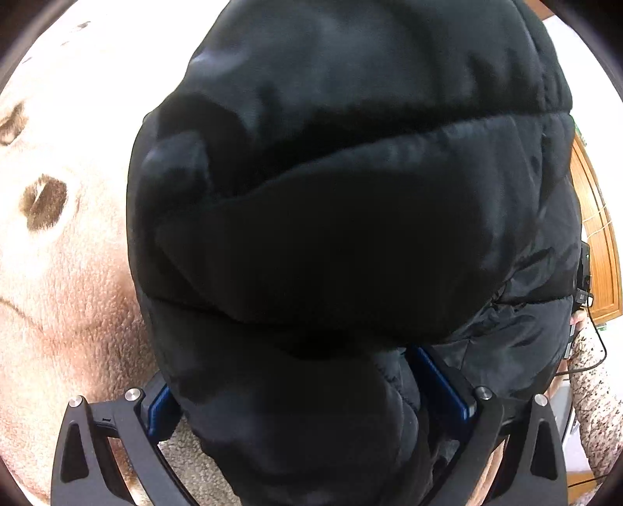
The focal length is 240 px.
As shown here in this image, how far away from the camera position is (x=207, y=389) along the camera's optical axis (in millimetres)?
61

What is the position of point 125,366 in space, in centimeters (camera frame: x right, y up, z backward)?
(-10.3, -5.3, -9.9)

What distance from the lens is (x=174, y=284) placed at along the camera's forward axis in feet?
0.197

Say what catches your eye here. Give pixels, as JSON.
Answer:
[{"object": "black puffer jacket", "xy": [350, 233]}, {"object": "plush blanket", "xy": [70, 311]}]

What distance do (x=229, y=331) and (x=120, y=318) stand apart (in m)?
0.093

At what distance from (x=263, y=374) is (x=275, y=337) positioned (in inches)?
0.43

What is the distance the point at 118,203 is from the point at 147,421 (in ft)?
0.414

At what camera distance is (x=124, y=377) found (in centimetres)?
9.7

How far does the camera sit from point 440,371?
0.251 feet

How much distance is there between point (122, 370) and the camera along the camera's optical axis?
97mm

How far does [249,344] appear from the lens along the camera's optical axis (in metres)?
0.064

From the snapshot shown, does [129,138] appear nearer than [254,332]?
No

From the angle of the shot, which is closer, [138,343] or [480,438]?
[480,438]

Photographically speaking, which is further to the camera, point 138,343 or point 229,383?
point 138,343

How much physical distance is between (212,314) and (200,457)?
0.112 m

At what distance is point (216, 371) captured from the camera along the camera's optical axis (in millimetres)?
61

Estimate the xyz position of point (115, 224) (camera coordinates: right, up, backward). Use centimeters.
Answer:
(-11.7, 2.9, -10.8)

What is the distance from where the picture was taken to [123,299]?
106 millimetres
